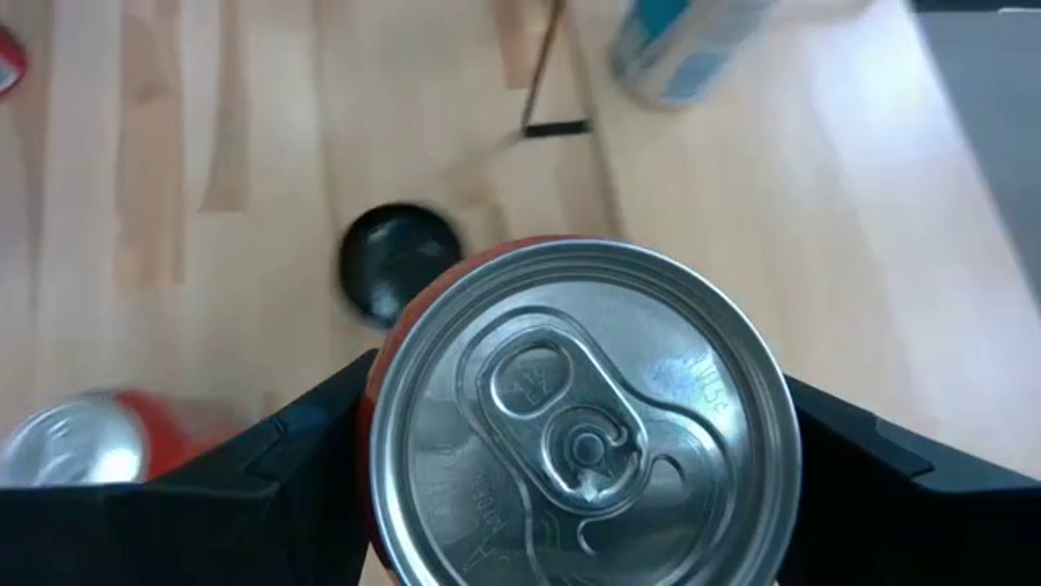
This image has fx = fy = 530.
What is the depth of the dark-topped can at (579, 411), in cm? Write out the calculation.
Actual span ~ 5.3 cm
Edges: (376, 411), (792, 411)
Span in pixels = 792 - 376 = 416 px
Distance from the camera = focal length * actual span / span in pixels = 530 * 5.3 / 416 = 6.8 cm
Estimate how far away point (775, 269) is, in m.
0.240
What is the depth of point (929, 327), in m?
0.240
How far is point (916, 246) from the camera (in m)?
0.252
